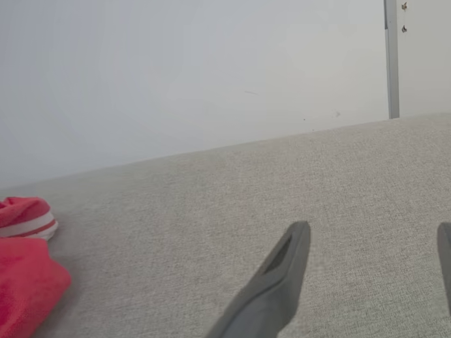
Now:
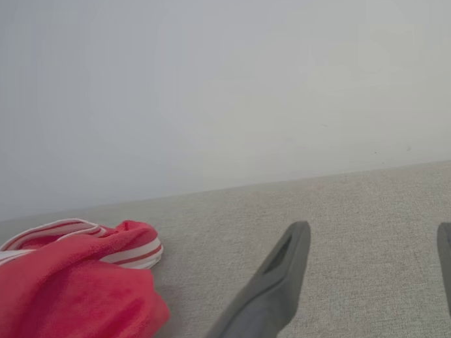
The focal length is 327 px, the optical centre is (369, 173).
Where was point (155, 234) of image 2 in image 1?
[47, 207]
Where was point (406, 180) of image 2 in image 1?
[325, 140]
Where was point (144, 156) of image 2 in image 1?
[44, 134]
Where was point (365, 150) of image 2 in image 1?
[292, 116]
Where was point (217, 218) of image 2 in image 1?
[121, 190]
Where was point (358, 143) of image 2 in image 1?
[284, 109]
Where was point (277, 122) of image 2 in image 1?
[193, 90]
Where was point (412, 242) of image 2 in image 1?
[322, 195]
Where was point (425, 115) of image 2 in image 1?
[351, 77]
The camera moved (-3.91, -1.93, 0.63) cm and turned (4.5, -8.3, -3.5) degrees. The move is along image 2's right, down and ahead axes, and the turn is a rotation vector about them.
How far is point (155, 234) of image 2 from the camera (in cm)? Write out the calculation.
Same point in image 1: (47, 207)
Lens distortion: too large to triangulate
Estimated depth ≈ 27.5 cm
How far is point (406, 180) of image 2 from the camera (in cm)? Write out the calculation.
Same point in image 1: (325, 140)
Lens distortion: small
Without the rotation = (325, 140) rotated by (-4.5, 8.3, 3.5) degrees = (374, 165)
Shift in x = 374 - 406 = -32 px
Pixels from centre = 374 - 369 = 5 px
Depth = (focal length × move right - pixels from centre × move ahead) / shift = (327 × (-3.91) - 5 × 0.63) / (-32) = (-1278.57 - 3.15) / (-32) = -1281.72 / (-32) = 40.1 cm
